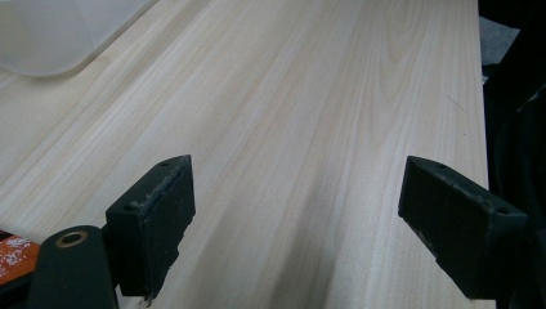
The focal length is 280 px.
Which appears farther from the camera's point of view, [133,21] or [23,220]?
[133,21]

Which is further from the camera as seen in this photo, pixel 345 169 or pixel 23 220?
pixel 345 169

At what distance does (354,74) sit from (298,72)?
1.60 inches

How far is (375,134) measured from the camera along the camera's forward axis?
0.168 m

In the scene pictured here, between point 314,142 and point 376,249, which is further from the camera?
point 314,142

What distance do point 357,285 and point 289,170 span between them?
62mm

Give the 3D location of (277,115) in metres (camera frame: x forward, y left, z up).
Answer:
(0.164, -0.003, 0.023)

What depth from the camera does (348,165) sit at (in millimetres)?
154

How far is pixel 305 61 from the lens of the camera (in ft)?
0.626

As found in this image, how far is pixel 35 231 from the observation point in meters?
0.114

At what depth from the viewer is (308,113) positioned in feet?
0.551

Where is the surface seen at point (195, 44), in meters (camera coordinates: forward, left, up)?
(0.183, 0.051, 0.072)

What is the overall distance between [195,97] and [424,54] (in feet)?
0.582

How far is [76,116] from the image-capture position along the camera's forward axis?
14.3 centimetres

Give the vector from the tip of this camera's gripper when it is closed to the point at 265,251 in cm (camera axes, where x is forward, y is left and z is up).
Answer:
(1.1, 1.3, -3.6)

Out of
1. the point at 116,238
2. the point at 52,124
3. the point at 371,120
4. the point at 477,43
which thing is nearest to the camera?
the point at 116,238

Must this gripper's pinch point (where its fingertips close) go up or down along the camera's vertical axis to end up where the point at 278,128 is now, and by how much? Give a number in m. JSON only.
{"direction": "up", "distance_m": 0.023}

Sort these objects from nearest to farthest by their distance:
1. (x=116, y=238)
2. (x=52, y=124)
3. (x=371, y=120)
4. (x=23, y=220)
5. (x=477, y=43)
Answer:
1. (x=116, y=238)
2. (x=23, y=220)
3. (x=52, y=124)
4. (x=371, y=120)
5. (x=477, y=43)

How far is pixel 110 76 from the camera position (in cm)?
15.9

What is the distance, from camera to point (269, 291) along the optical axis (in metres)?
0.117

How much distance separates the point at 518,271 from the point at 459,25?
258 mm

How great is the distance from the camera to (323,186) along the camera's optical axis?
14.6 centimetres

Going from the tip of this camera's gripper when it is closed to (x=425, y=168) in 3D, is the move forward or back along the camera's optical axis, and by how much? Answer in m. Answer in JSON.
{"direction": "back", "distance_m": 0.032}

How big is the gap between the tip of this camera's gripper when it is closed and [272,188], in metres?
0.030

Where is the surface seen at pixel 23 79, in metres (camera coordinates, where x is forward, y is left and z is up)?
(0.148, 0.133, 0.041)

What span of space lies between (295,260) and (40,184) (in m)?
0.119
